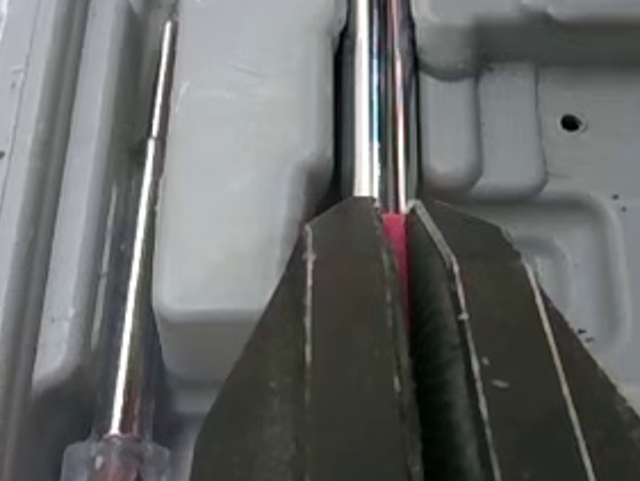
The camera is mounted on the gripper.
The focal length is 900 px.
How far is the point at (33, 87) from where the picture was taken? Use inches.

around 4.4 inches

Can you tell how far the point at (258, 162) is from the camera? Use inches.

around 4.3 inches

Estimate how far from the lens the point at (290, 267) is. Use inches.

around 3.5 inches

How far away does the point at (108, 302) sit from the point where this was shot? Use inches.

around 4.2 inches

